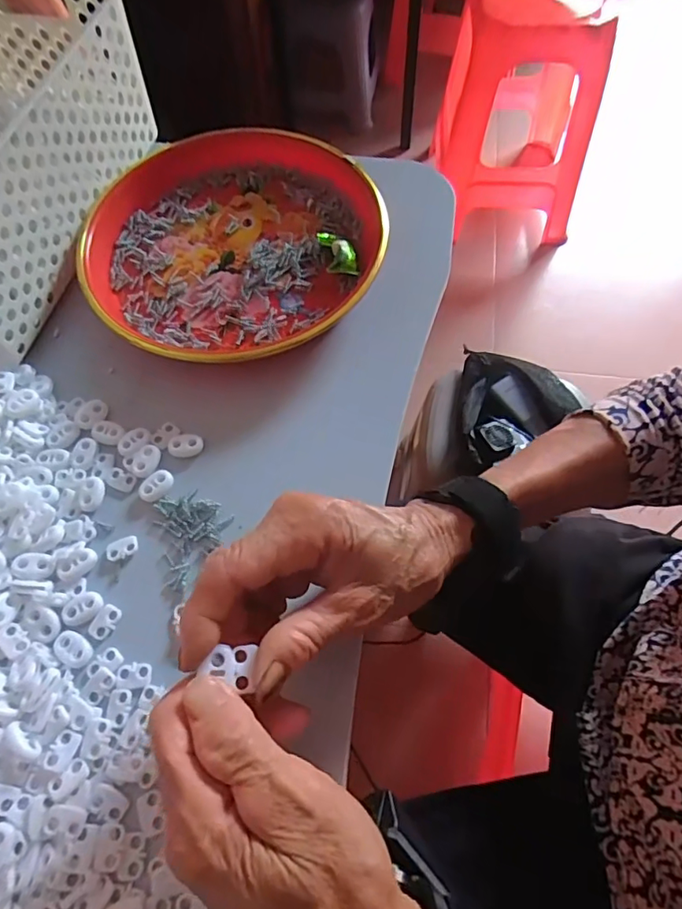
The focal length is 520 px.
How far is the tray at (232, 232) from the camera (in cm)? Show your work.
Opposite edges: (76, 244), (389, 244)
Physical size ≈ 23.2 cm
Size in pixels = 389 − 76 = 313 px
Distance = focal length × physical size ÷ size in pixels = 520 × 23.2 ÷ 313 = 38.5 cm
